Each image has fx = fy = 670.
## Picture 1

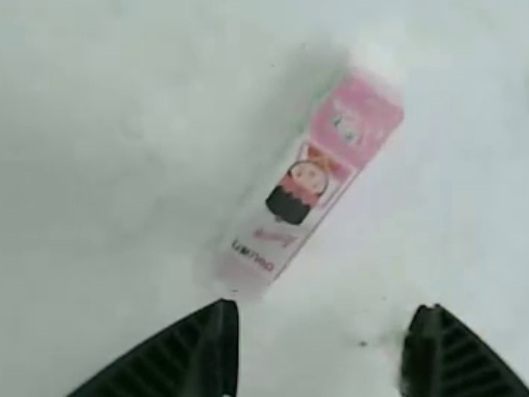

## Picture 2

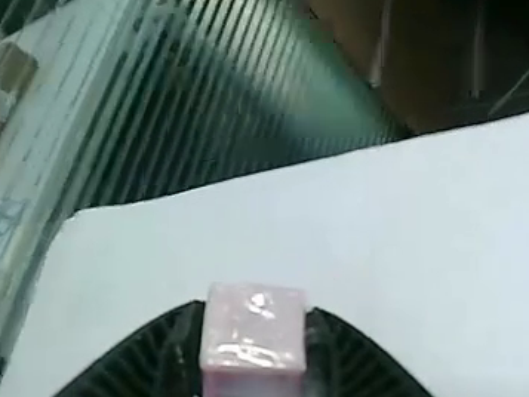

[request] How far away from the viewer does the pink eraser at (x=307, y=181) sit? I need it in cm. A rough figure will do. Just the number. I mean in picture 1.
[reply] 17
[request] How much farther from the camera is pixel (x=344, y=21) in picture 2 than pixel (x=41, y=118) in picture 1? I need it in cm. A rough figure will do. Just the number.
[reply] 127
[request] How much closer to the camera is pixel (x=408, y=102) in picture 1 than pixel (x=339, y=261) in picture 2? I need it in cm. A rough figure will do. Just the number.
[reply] 31
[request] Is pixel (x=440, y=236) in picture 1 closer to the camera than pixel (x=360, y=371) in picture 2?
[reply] no
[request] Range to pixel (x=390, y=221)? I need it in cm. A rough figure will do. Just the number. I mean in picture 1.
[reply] 18
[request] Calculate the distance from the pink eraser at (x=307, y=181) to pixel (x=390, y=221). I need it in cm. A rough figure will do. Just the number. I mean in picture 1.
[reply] 3
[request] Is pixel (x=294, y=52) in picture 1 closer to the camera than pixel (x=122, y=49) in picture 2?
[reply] yes
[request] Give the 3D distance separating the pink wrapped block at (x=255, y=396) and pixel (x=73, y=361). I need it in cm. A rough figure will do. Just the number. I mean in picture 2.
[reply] 52
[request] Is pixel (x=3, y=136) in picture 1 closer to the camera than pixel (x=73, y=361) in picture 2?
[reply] yes
